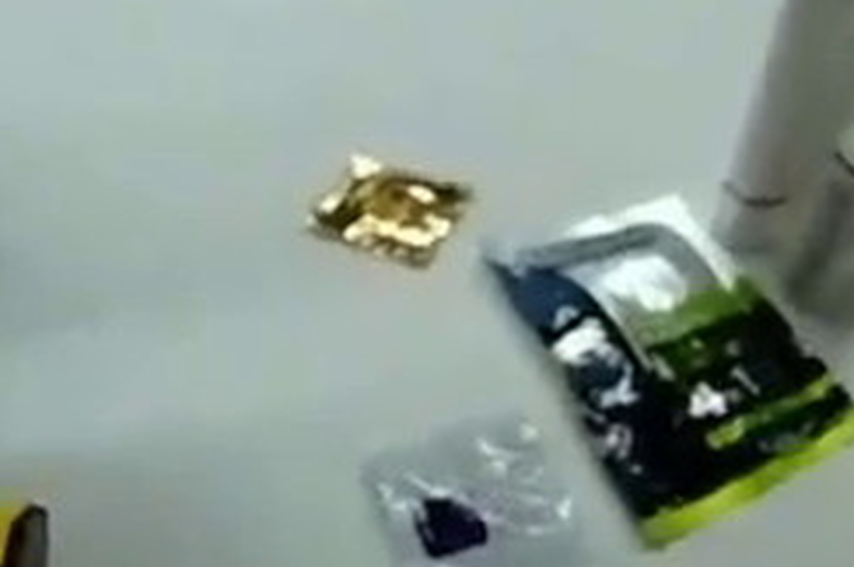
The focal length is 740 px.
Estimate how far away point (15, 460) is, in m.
0.225
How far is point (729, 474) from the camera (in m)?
0.261
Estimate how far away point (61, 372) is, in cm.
26.1
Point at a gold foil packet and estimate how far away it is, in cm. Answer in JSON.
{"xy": [390, 211], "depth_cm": 36.5}
